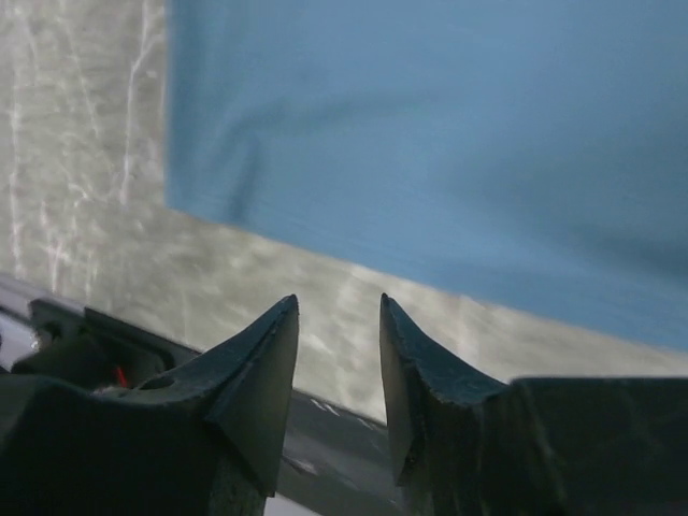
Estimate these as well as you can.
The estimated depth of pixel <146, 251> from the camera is 343 mm.
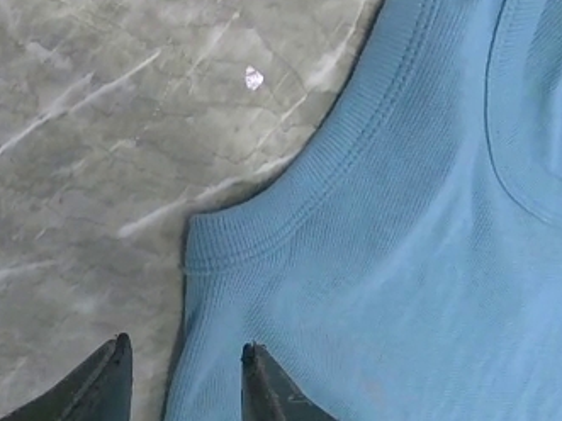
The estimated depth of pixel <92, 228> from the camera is 206 mm.
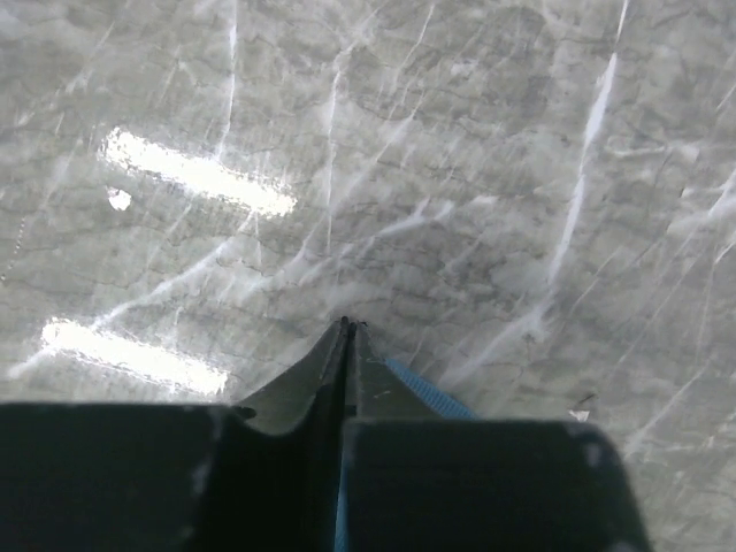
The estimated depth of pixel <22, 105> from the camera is 135 mm.
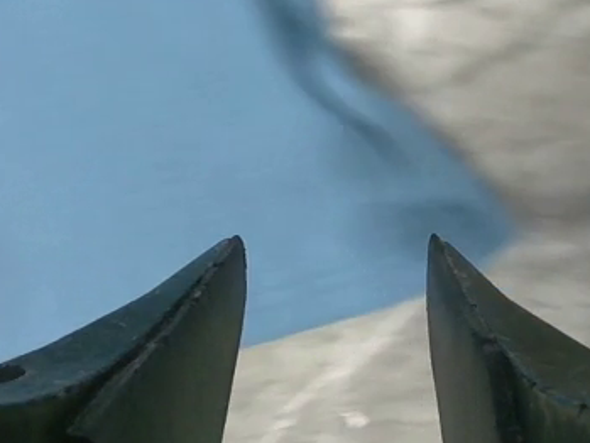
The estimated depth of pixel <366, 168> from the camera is 189 mm.
